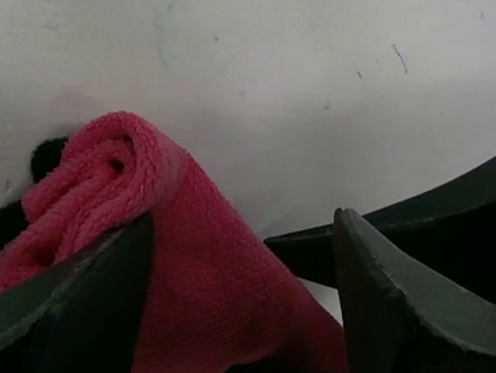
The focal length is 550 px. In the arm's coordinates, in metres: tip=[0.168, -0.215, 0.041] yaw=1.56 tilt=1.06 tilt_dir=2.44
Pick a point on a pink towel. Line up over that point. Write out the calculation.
Pink towel: at (224, 306)
Where the gripper would land: (209, 210)
Gap right in the image ≈ 0.002 m
Gap up in the image ≈ -0.029 m
Image right, in the arm's axes = (cos(yaw), sin(yaw)) = (cos(1.56), sin(1.56)) = (0.011, 1.000)
Image up, in the arm's axes = (-sin(yaw), cos(yaw)) = (-1.000, 0.011)
Move = gap right × image right + gap up × image up = 0.002 × (0.011, 1.000) + (-0.029) × (-1.000, 0.011) = (0.029, 0.002) m
Target = tip + move = (0.168, -0.215) + (0.029, 0.002) = (0.197, -0.213) m
Distance to move = √(0.029² + 0.002²) = 0.029 m
Already lined up (within 0.02 m)? 0.029 ≥ 0.02, so no
